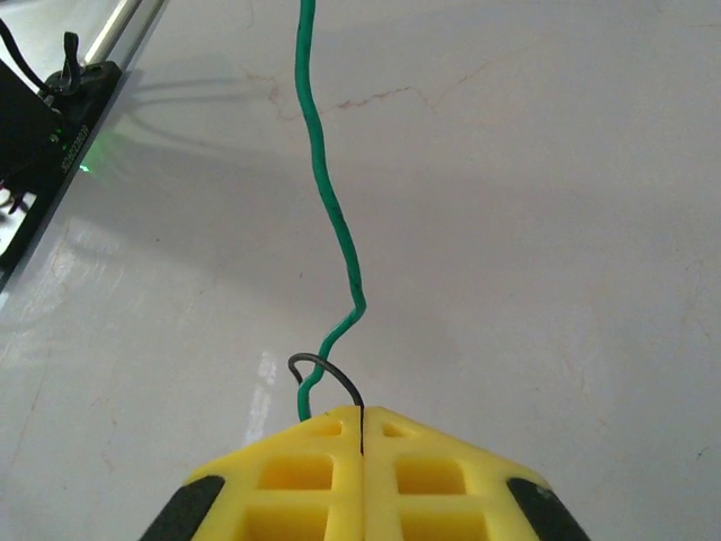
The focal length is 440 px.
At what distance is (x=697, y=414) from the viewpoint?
14.4 cm

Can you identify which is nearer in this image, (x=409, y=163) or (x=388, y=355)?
(x=388, y=355)

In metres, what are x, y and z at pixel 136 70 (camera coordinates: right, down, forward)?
(-0.183, -0.165, 0.363)

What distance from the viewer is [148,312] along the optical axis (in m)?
0.224

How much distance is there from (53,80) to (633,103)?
424mm

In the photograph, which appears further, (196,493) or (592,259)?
(592,259)

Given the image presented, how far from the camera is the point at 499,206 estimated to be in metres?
0.205

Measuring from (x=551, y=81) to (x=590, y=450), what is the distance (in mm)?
189

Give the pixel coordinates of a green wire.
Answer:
(327,192)

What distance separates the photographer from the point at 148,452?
0.184m

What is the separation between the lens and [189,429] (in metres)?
0.185

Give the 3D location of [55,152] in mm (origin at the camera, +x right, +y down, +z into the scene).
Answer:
(-211, -82, 306)

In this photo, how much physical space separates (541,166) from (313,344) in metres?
0.137

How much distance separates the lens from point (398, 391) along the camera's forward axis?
0.566 ft

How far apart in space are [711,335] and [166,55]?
0.405 meters

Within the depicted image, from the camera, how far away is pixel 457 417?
6.39 inches

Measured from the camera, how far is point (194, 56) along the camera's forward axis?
350mm

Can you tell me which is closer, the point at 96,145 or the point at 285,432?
the point at 285,432
